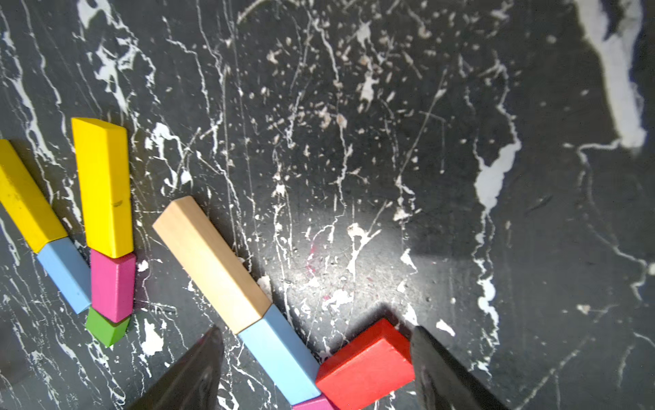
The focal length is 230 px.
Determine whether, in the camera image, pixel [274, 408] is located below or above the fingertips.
Below.
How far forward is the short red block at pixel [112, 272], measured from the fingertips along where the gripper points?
75 mm.
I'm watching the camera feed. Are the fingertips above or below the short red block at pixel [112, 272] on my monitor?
Below.
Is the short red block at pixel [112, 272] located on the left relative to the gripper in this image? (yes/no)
Yes.
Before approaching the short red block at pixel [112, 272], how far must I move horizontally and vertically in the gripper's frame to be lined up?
Left: 161 mm, down: 34 mm.
